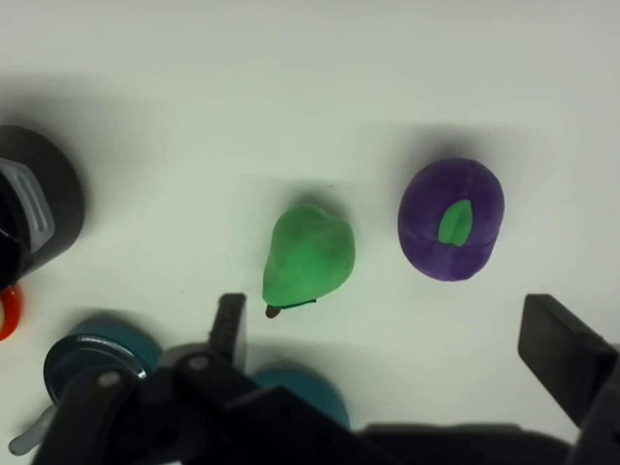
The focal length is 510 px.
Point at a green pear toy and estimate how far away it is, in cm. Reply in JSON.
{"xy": [312, 254], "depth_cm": 33.8}
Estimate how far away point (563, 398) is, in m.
0.135
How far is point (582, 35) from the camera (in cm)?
31.4
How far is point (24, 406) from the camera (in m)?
0.520
